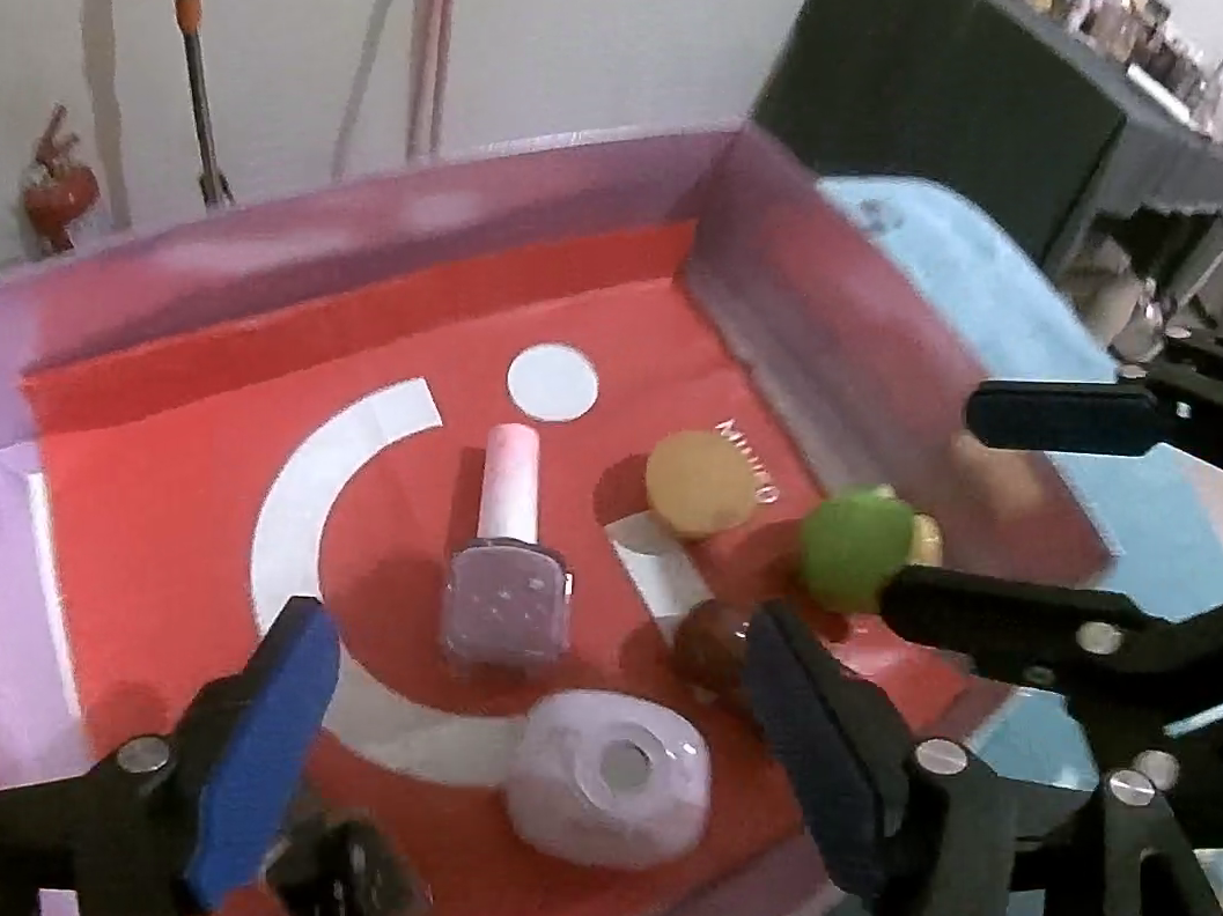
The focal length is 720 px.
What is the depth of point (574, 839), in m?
0.150
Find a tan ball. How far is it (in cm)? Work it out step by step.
Location: (700, 485)
Opposite edges: (669, 435), (734, 529)
Span in the image = √((734 − 669)² + (529 − 435)²) = 114 px
Physical span ≈ 3.7 cm
Distance = focal length × physical span ÷ span in the image = 720 × 3.7 ÷ 114 = 23.4 cm
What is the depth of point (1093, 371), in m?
0.339
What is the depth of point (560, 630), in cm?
18.6
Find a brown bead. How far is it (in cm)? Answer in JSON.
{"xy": [713, 641], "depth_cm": 18.7}
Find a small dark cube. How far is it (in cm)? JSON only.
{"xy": [343, 885], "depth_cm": 13.3}
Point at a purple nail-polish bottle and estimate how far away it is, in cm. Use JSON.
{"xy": [502, 600], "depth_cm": 18.6}
